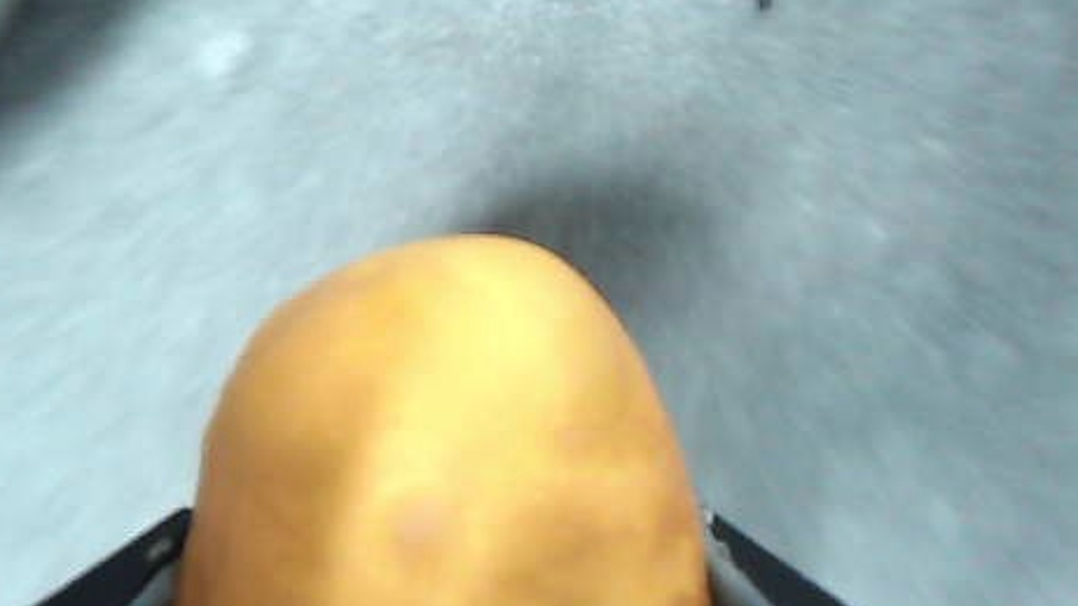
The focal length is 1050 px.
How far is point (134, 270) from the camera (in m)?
0.180
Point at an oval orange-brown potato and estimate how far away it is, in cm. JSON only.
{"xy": [440, 604], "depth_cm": 8.8}
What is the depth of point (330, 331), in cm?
10.5
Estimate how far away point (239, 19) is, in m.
0.176
